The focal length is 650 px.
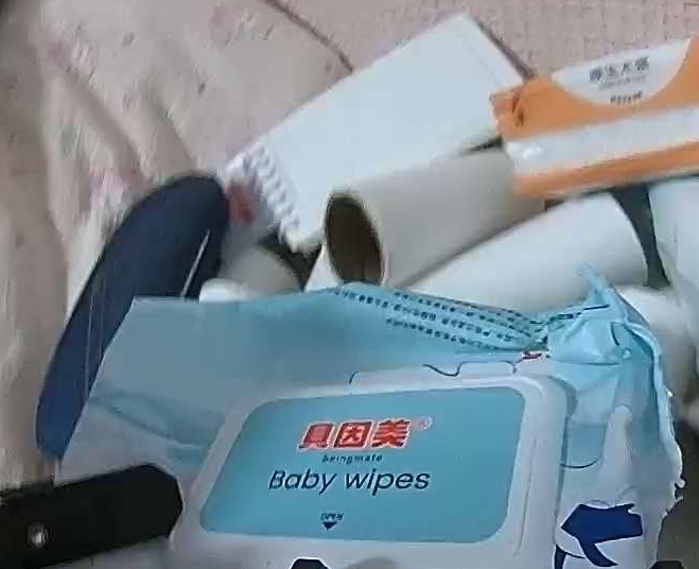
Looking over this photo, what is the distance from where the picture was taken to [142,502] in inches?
5.26

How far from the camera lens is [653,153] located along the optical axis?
212 mm

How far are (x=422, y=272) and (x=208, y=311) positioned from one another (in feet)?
0.335

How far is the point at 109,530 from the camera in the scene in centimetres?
12.7

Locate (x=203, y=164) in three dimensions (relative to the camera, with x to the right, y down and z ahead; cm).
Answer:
(-7.7, -6.4, 33.2)

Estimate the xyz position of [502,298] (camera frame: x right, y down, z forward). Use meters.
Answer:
(0.056, 0.005, 0.238)

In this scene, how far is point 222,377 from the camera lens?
16.2 centimetres

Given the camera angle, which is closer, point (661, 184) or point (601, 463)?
point (601, 463)

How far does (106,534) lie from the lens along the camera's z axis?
0.126 m

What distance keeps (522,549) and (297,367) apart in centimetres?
7.6

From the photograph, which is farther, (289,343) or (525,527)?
(289,343)

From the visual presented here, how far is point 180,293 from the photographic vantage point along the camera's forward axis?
29.4 centimetres

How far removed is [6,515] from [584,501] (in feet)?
0.359

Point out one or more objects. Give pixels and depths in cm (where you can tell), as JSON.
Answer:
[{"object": "baby wipes pack", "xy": [417, 523], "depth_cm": 11.2}, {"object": "orange tissue packet", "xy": [650, 115]}, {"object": "hard flip lid", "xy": [374, 476], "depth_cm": 12.5}]

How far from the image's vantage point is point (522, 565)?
0.097 meters

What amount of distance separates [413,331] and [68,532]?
91 millimetres

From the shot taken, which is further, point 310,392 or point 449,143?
point 449,143

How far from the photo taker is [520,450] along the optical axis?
11.6 cm
